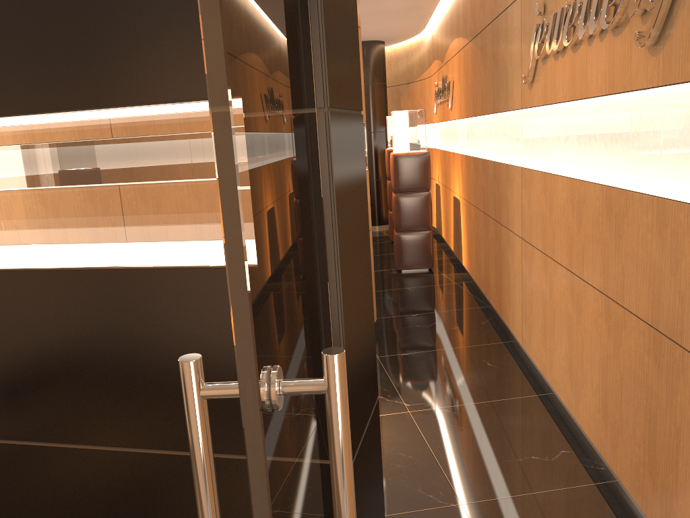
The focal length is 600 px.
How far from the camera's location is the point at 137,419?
1.64m

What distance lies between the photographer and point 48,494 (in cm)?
176

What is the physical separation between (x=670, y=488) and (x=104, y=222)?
2.23 m

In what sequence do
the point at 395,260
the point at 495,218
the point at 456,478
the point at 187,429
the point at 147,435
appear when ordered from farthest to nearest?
the point at 395,260
the point at 495,218
the point at 456,478
the point at 147,435
the point at 187,429

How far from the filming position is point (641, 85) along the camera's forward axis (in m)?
2.35

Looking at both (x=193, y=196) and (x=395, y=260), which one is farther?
(x=395, y=260)

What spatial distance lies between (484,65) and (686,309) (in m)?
3.79

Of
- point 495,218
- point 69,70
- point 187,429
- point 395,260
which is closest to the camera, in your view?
point 187,429

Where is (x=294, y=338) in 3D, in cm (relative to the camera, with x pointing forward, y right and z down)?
(80, -7, 11)

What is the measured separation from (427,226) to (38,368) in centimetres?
611

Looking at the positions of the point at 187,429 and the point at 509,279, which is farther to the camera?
the point at 509,279

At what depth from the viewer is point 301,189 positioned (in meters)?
0.98

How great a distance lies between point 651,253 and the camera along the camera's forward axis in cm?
233

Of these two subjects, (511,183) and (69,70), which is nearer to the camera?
(69,70)

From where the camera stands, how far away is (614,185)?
267cm

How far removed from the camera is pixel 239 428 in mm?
1570

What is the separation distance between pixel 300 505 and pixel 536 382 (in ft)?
12.1

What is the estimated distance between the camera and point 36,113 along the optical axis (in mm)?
1512

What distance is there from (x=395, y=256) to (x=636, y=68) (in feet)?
17.3

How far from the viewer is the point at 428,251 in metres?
7.50

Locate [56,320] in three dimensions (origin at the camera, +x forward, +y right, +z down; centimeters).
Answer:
(163, -79, 17)

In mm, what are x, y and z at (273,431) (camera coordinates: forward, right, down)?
(612, -73, 176)

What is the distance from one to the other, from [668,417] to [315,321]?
1808 millimetres
